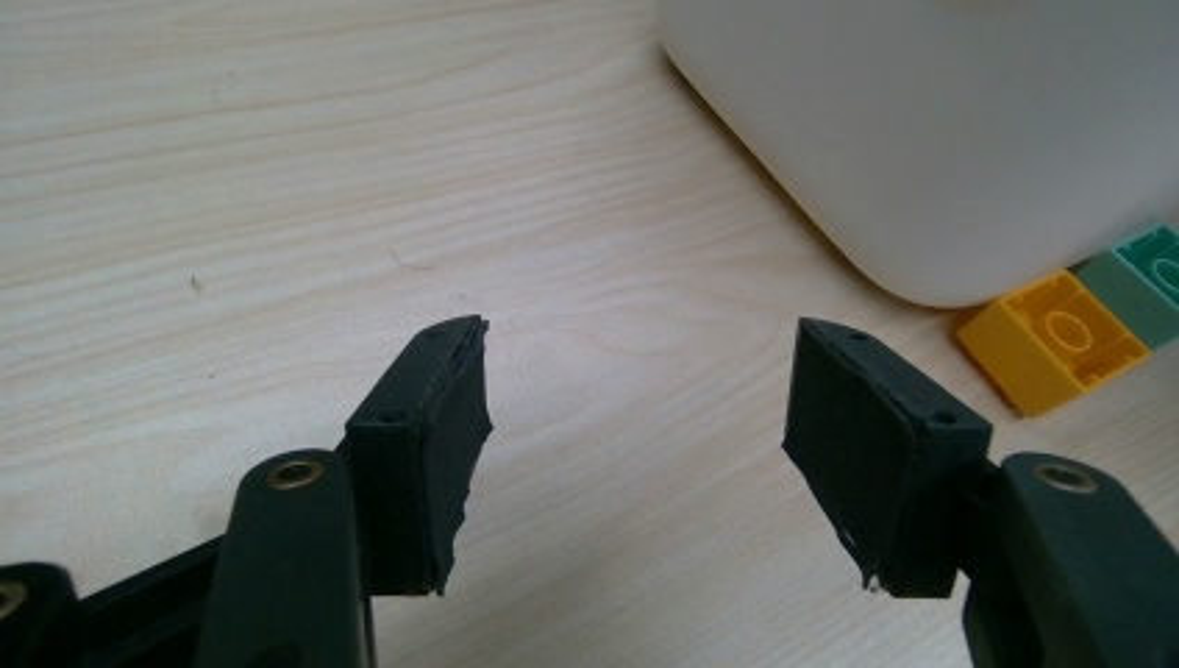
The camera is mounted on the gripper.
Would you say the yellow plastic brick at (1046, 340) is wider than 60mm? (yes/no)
no
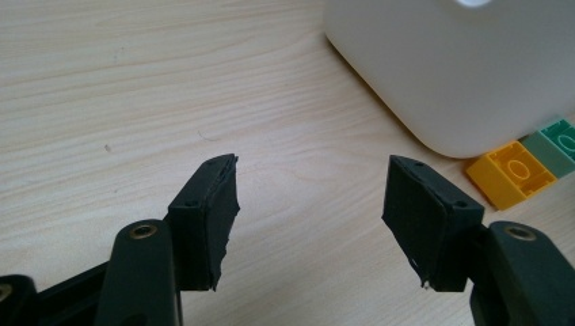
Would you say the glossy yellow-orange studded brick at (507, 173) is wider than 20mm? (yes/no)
yes
